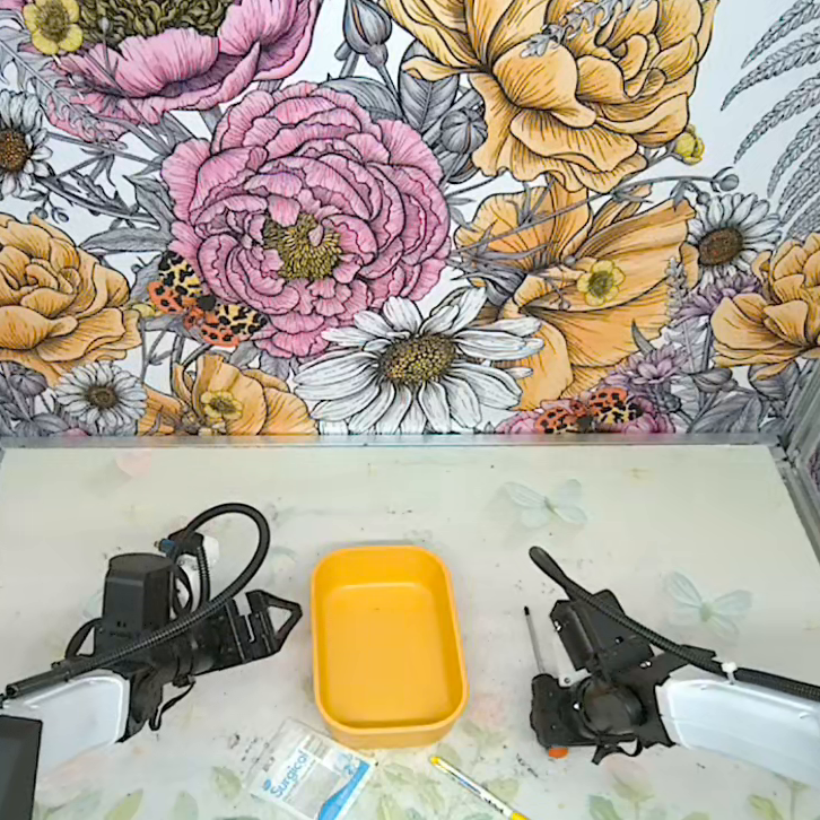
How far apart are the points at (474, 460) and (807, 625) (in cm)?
47.6
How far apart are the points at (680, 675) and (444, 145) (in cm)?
62.4
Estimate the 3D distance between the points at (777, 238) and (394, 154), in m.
0.479
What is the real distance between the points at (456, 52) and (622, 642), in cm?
61.3
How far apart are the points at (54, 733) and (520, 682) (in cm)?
57.5
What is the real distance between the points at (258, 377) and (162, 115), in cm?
36.9
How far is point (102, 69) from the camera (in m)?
0.887
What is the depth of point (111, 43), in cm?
86.9
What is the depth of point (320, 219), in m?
1.012
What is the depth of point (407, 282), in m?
1.085
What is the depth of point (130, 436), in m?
1.278
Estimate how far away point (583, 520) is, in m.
1.151
